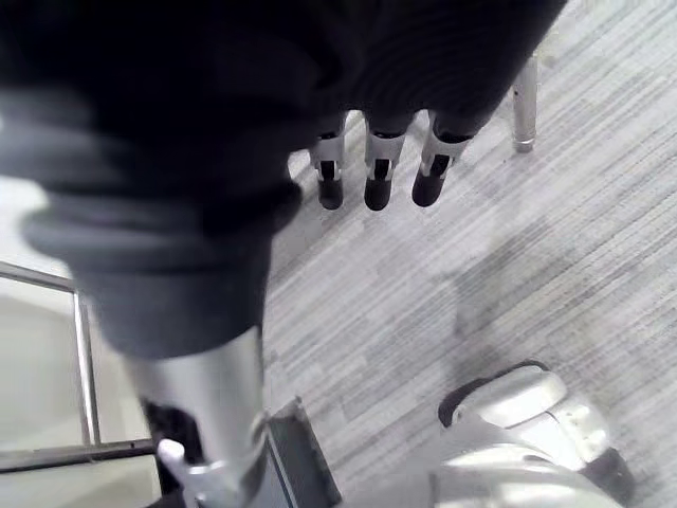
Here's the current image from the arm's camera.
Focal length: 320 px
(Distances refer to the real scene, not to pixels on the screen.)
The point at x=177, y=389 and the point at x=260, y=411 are 2.3 cm apart.
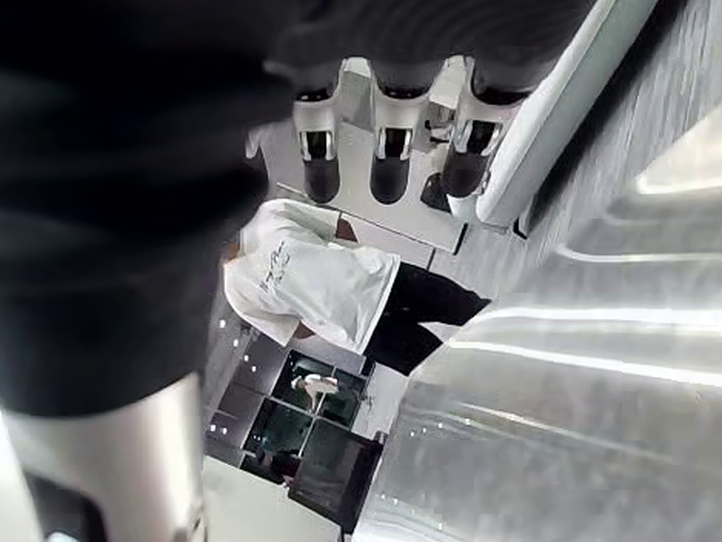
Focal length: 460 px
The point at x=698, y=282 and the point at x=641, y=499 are 10.5 cm apart.
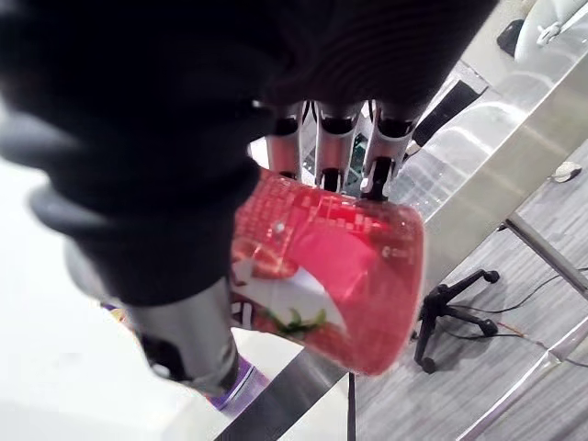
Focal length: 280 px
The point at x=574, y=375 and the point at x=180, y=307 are 105.2 cm apart.
